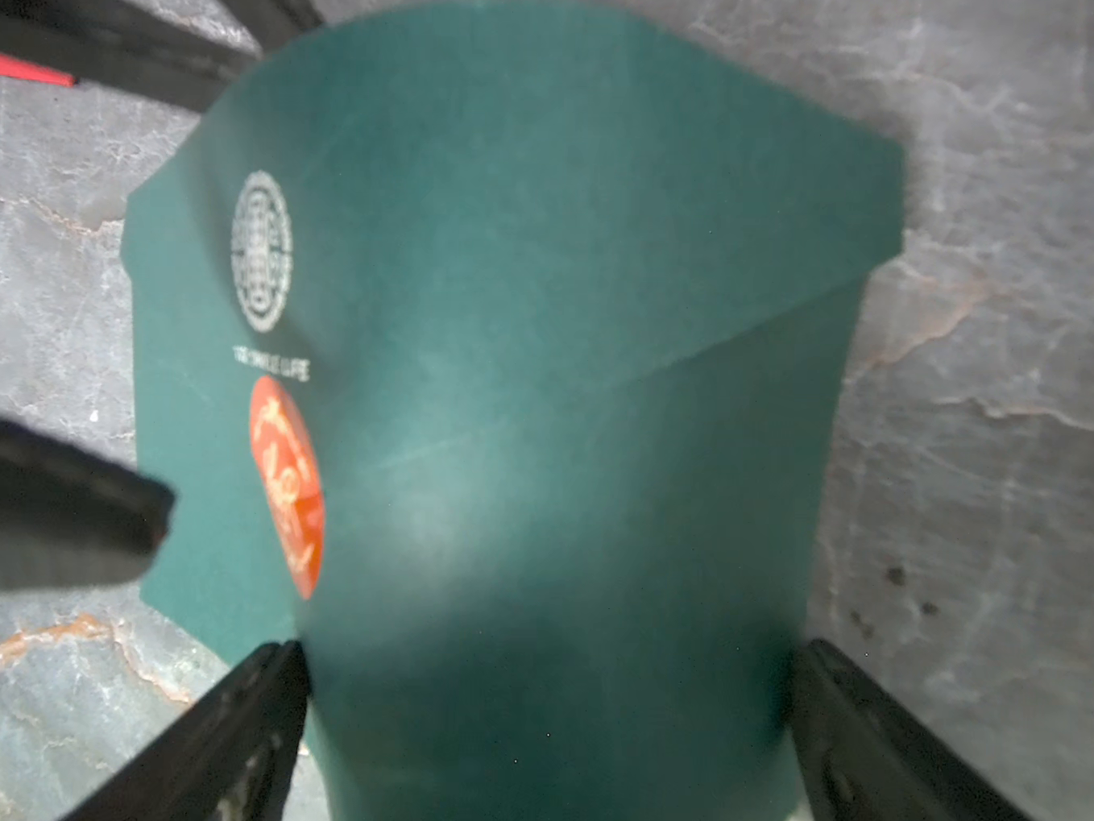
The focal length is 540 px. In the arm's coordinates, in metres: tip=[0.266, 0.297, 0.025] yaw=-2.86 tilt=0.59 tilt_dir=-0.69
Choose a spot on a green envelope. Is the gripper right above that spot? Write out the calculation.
Green envelope: pixel (543, 258)
Spot straight below the gripper: (580, 624)
Gap right in the picture ~ 0.008 m, after correcting for the viewing angle (in raw pixels, the point is left of the landing spot)
Gap up in the picture ~ 0.063 m
Picture right, in the arm's axes = (cos(yaw), sin(yaw)) = (cos(-2.86), sin(-2.86)) = (-0.961, -0.278)
Picture up, in the arm's axes = (-sin(yaw), cos(yaw)) = (0.278, -0.961)
Move = gap right * picture right + gap up * picture up = 0.008 * (-0.961, -0.278) + 0.063 * (0.278, -0.961) = (0.010, -0.063) m
New position = tip + move = (0.266, 0.297) + (0.010, -0.063) = (0.276, 0.234) m
Length of the move = sqrt(0.010**2 + (-0.063)**2) = 0.064 m
Lined up (within 0.02 m)? 0.064 >= 0.02, so no
